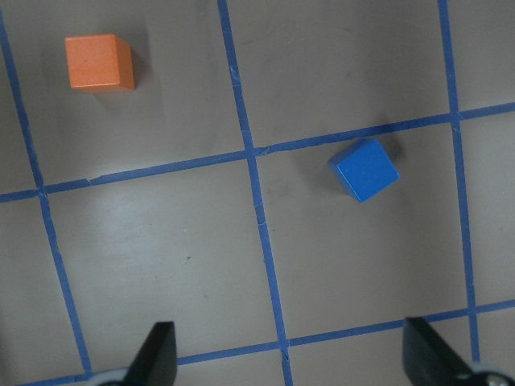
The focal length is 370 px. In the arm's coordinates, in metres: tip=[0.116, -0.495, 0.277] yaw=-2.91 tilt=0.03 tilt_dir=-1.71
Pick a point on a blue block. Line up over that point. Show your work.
Blue block: at (364, 168)
Going straight down, the gripper lands at: (267, 222)
Error right in the picture ≈ 0.098 m
Error up in the picture ≈ 0.062 m
Picture right, in the arm's axes = (cos(yaw), sin(yaw)) = (cos(-2.91), sin(-2.91)) = (-0.973, -0.230)
Picture up, in the arm's axes = (-sin(yaw), cos(yaw)) = (0.230, -0.973)
Move = error right × picture right + error up × picture up = 0.098 × (-0.973, -0.230) + 0.062 × (0.230, -0.973) = (-0.081, -0.083) m
Goal = tip + move = (0.116, -0.495) + (-0.081, -0.083) = (0.035, -0.578) m
Length of the move = √((-0.081)² + (-0.083)²) = 0.116 m
Lined up before the move (within 0.02 m)? 0.116 ≥ 0.02, so no
